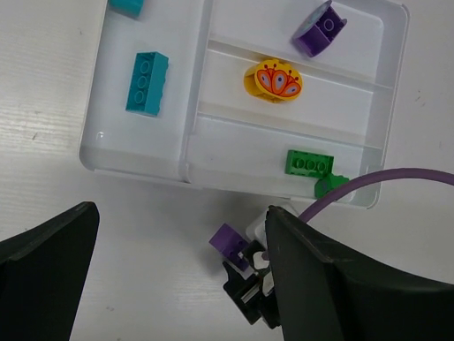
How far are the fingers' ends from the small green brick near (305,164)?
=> 13.1 in
